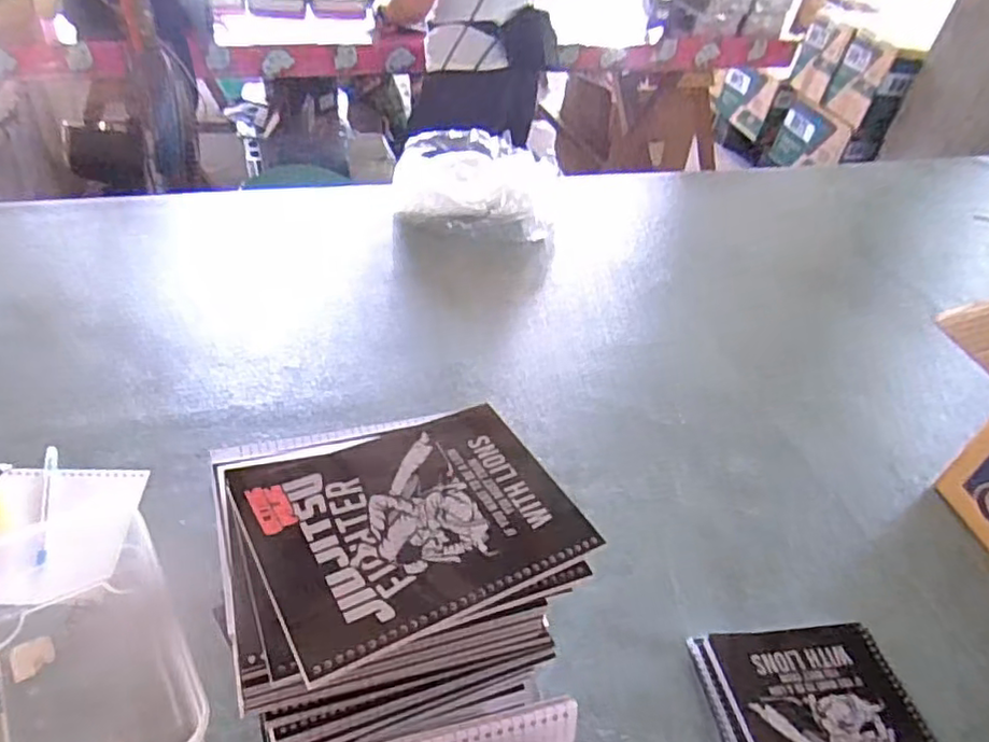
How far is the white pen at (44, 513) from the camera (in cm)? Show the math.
Opposite edges: (53, 446), (38, 566)
Actual size parallel to the image plane ≈ 11.5 cm
Size in pixels = sqrt((53 - 38)^2 + (566 - 446)^2) = 121 px
Focal length ≈ 680 px
Distance from the camera = focal length * actual size / size in pixels = 680 * 11.5 / 121 = 64.6 cm
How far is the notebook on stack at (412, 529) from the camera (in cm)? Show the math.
Opposite edges: (267, 591), (544, 467)
Actual size parallel to the image plane ≈ 19.3 cm
Size in pixels = sqrt((544 - 267)^2 + (591 - 467)^2) = 303 px
Distance from the camera = focal length * actual size / size in pixels = 680 * 19.3 / 303 = 43.3 cm
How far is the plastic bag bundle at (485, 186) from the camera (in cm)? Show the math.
Opposite edges: (393, 170), (555, 197)
Actual size parallel to the image plane ≈ 28.4 cm
Size in pixels = sqrt((555 - 393)^2 + (197 - 170)^2) = 164 px
Distance from the camera = focal length * actual size / size in pixels = 680 * 28.4 / 164 = 117.8 cm
